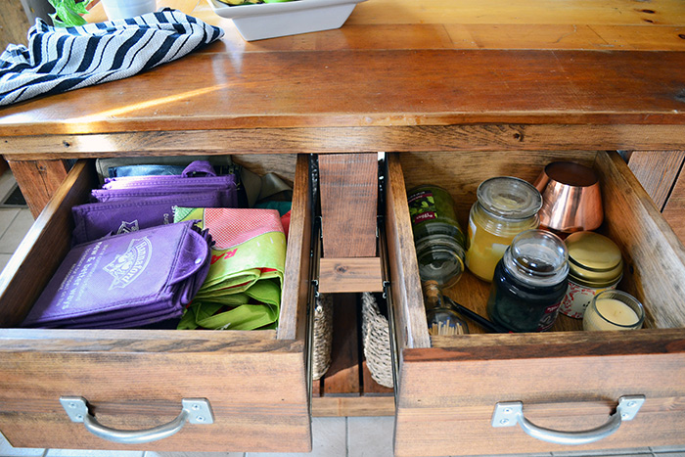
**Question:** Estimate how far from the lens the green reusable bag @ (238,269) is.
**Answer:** About 0.853 m.

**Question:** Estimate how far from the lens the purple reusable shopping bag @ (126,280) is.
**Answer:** About 0.820 m.

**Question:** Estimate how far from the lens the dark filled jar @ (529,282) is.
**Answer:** About 0.829 m.

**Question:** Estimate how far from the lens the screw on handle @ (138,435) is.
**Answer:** About 0.746 m.

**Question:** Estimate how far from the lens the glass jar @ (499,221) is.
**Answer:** About 0.917 m.

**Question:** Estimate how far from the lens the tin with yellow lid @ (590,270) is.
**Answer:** About 0.890 m.

